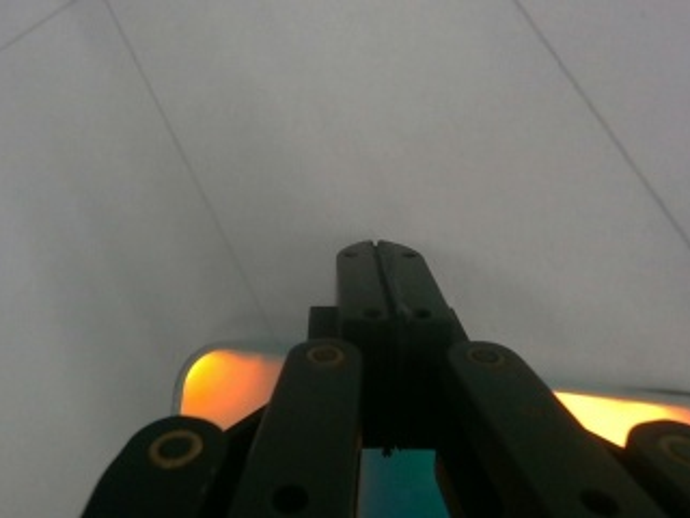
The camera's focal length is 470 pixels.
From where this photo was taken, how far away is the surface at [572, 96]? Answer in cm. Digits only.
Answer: 11.0
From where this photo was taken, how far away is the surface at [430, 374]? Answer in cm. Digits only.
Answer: 7.6
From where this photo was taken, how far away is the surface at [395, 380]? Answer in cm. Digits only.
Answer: 7.6
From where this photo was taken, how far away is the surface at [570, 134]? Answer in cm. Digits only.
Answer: 11.0
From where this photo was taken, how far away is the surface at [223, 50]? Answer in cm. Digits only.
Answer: 12.5
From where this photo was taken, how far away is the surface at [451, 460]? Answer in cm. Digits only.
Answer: 7.1
